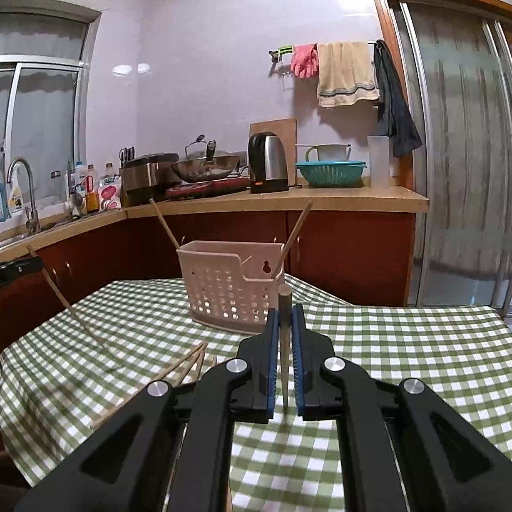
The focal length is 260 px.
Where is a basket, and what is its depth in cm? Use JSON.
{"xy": [232, 293], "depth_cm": 41.0}
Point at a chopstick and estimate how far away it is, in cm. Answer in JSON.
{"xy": [177, 246], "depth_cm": 42.9}
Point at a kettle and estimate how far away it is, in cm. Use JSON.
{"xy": [267, 161], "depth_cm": 88.5}
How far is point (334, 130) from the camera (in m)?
1.144
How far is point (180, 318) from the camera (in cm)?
47.9
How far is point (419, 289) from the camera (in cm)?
143.8
